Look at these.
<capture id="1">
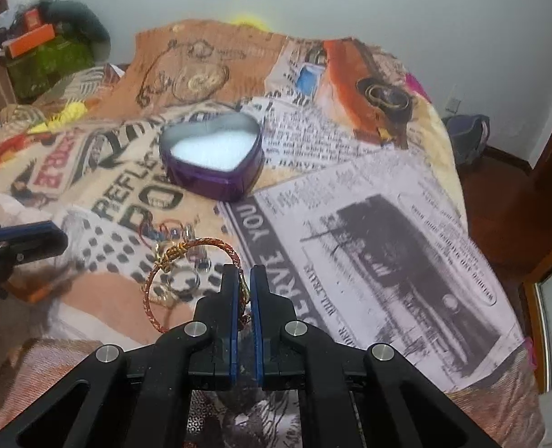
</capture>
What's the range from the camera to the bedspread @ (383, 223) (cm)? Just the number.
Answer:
22.7
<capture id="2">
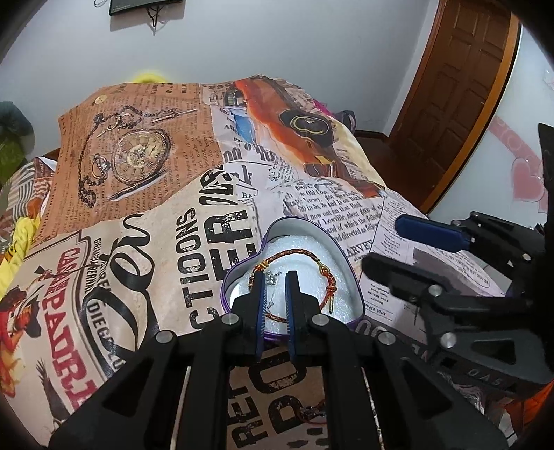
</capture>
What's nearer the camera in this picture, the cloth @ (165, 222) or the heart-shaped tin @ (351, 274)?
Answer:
heart-shaped tin
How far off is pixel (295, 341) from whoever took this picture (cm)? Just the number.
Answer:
7.2
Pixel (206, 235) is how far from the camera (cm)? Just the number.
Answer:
18.0
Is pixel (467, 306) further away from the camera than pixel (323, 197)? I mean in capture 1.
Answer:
no
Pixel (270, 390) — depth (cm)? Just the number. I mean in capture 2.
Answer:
11.7
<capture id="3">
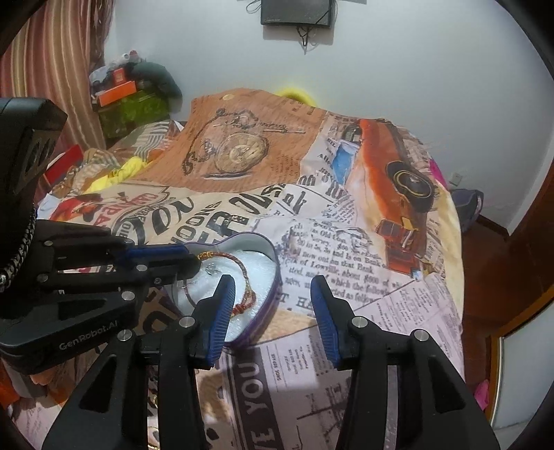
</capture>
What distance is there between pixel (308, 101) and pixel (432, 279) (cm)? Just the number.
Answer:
127.9
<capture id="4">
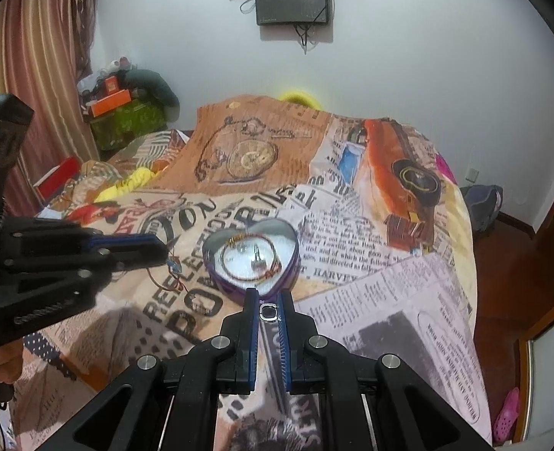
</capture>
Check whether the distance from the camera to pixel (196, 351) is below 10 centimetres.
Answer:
yes
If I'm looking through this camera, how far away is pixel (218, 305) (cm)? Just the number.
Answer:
22.6
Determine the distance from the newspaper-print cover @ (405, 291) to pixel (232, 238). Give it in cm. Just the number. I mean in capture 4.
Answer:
20.2
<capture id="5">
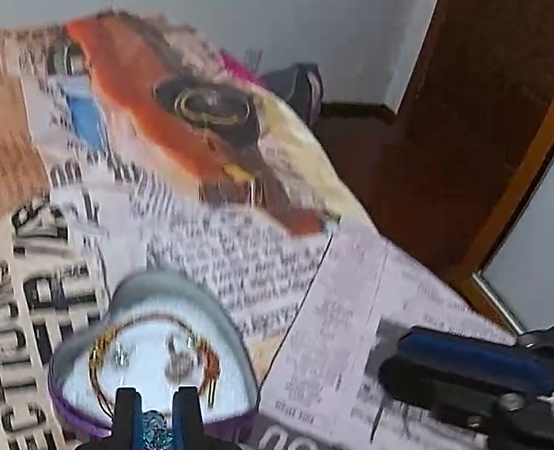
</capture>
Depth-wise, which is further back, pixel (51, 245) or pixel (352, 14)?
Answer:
pixel (352, 14)
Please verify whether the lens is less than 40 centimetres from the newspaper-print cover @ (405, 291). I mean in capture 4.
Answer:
yes
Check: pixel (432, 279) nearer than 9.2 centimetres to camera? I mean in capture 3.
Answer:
no
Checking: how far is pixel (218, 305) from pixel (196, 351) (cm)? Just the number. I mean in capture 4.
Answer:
16.3
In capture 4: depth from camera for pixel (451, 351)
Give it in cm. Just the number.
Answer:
15.6
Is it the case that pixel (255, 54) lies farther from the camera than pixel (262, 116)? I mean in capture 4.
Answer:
yes
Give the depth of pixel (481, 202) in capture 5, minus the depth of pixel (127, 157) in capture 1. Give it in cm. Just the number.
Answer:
168.5
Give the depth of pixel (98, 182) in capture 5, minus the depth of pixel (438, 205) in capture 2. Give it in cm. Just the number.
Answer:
-59.1
